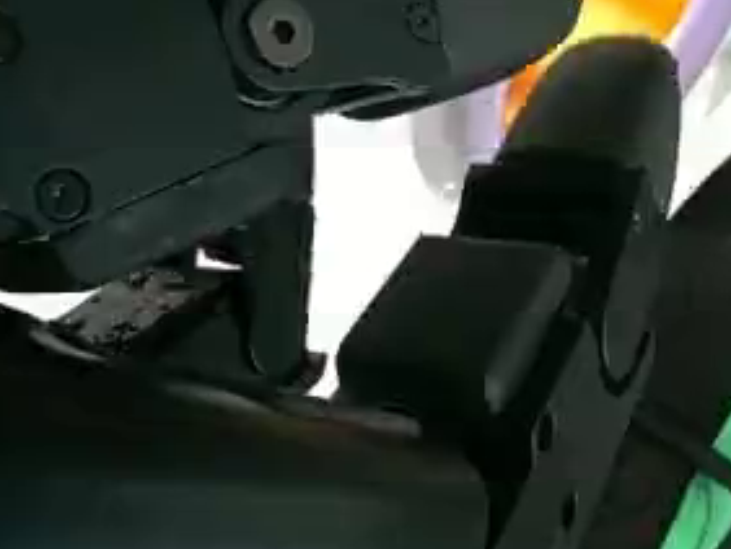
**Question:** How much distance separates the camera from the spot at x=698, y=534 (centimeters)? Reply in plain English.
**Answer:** The estimated depth of the spot at x=698, y=534 from the camera is 95.5 cm.

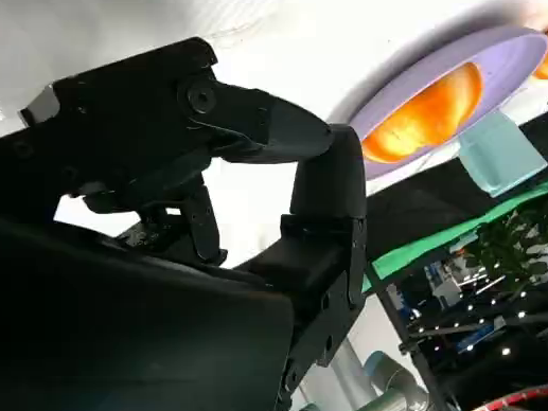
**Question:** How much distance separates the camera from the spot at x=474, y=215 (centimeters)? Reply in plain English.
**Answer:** The estimated depth of the spot at x=474, y=215 from the camera is 95.5 cm.

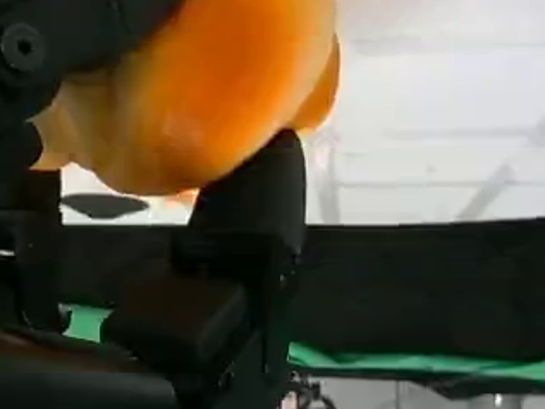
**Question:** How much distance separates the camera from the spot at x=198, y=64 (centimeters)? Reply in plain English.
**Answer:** The estimated depth of the spot at x=198, y=64 from the camera is 11.5 cm.

